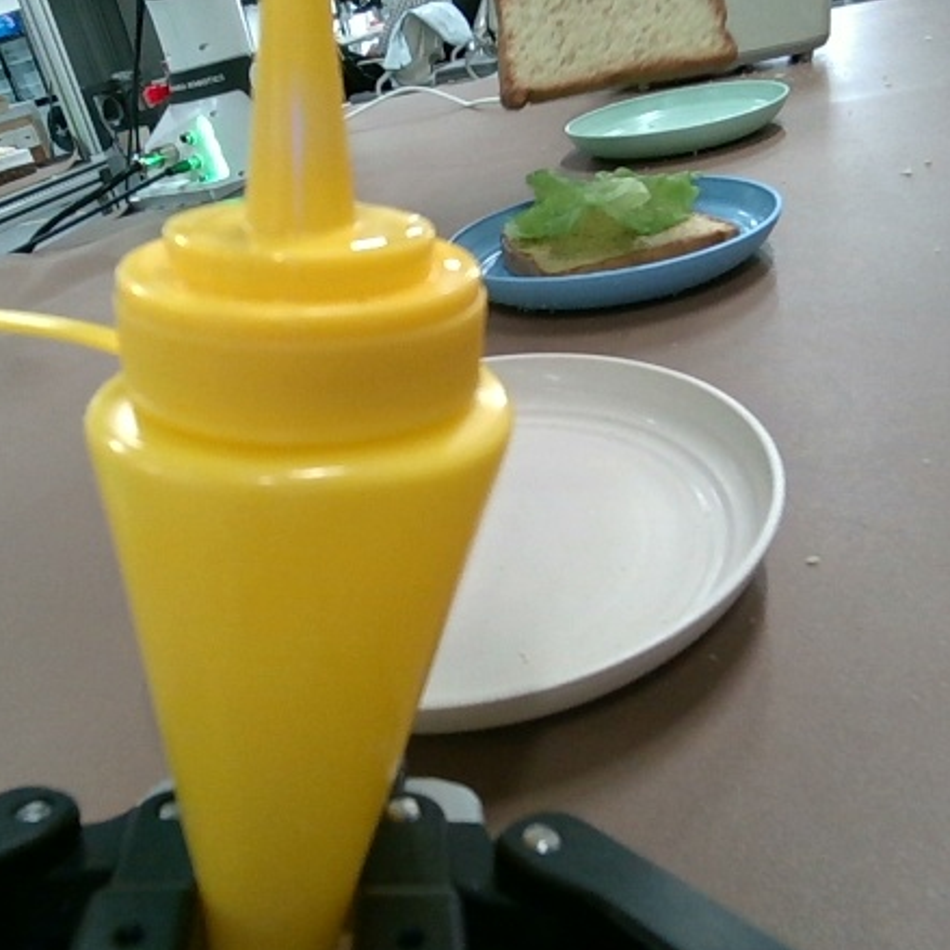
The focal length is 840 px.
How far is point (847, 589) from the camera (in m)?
0.231
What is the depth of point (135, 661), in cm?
27.2
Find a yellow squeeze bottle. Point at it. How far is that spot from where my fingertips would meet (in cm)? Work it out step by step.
Where the fingertips would meet: pixel (346, 749), depth: about 16.4 cm
Yellow squeeze bottle: pixel (301, 425), depth: about 6.9 cm
Ahead = object depth - fingertip depth = 6.9 - 16.4 = -9.5 cm
Right of the fingertips: about 0.3 cm
Down from the fingertips: about -6.1 cm
Total distance = sqrt(ahead^2 + right^2 + down^2) = sqrt((-9.5)^2 + 0.3^2 + (-6.1)^2) = 11.3 cm
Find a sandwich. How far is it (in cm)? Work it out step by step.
Location: (615, 219)
Edges: (504, 225), (720, 219)
Size in the image = sqrt((720 - 504)^2 + (225 - 219)^2) = 216 px
True size: about 13.1 cm
Depth = focal length * true size / size in the image = 840 * 13.1 / 216 = 50.9 cm
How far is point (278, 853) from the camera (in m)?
0.095
